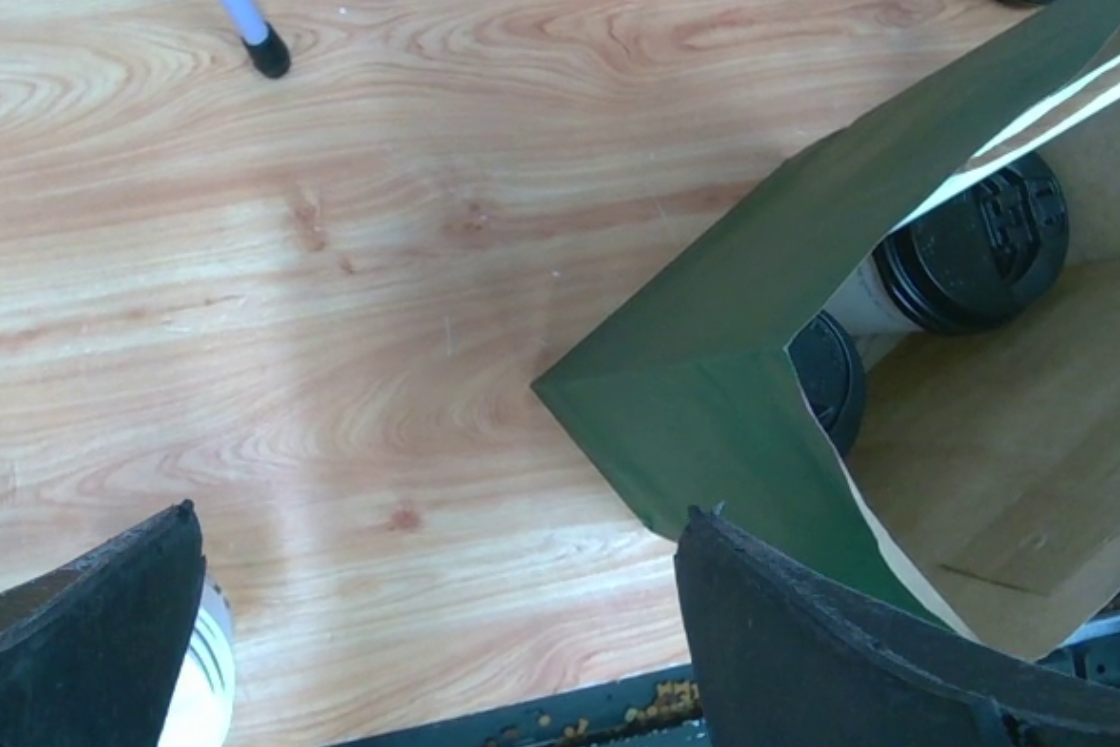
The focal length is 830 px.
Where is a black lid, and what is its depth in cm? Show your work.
Pixel: (968, 265)
Opposite edges: (900, 306), (1065, 210)
Span in pixels = √((1065 − 900)² + (306 − 210)²) = 191 px
Physical span ≈ 8.0 cm
Depth = focal length × physical span ÷ span in pixels = 830 × 8.0 ÷ 191 = 34.8 cm
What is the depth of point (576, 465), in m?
0.470
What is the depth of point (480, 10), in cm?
45.7
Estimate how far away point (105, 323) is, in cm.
43.3
